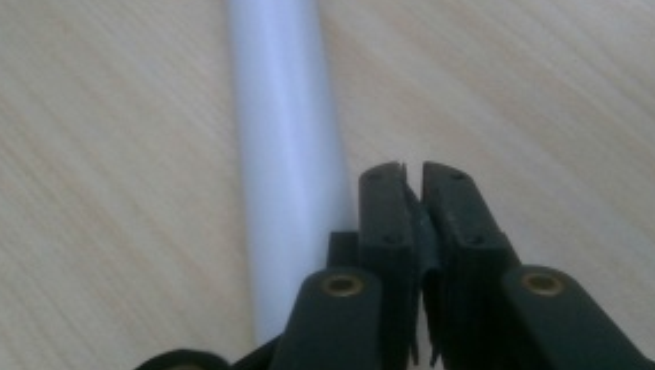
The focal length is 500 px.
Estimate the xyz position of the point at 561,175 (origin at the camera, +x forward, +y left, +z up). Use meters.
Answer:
(0.132, -0.064, 0.002)

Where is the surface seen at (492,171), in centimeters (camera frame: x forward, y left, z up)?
(13.3, -4.5, 0.4)

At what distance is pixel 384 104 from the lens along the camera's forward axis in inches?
5.56

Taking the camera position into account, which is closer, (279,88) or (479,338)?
(479,338)

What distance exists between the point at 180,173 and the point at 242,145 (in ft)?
0.066

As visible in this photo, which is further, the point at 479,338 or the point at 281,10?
the point at 281,10

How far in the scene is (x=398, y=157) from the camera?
13.5cm

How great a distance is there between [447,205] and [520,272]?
1.8 centimetres

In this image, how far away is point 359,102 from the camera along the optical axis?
0.142m

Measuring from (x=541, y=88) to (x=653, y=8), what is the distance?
0.169 feet

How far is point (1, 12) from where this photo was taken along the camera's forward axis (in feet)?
0.510

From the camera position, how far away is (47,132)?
0.462 ft

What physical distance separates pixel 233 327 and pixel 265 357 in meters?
0.055

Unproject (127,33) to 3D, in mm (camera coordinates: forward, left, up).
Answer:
(152, 59, 45)

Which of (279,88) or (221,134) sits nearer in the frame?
(279,88)

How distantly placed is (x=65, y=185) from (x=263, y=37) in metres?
0.065

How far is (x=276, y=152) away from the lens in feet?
0.349

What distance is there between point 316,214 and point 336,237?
0.58 inches

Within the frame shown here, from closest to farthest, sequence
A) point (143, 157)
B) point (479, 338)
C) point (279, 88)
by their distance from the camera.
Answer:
1. point (479, 338)
2. point (279, 88)
3. point (143, 157)

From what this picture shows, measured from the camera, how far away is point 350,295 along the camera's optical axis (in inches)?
2.68

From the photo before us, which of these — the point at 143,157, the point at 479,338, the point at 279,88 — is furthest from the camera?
the point at 143,157

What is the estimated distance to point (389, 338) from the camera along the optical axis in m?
0.074

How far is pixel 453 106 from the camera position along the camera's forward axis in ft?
0.460
